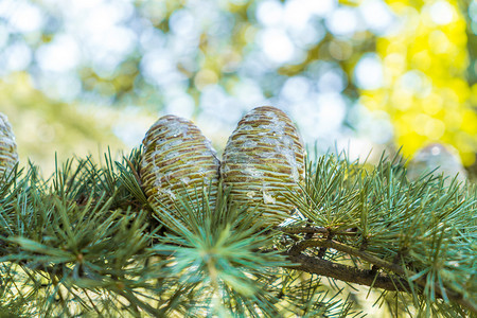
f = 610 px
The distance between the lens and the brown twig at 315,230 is 40 cm.
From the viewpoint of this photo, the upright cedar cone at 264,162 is 42 cm away.
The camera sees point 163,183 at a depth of 42 cm.
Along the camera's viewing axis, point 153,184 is 42 cm out.
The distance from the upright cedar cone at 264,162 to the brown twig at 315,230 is 6 cm.
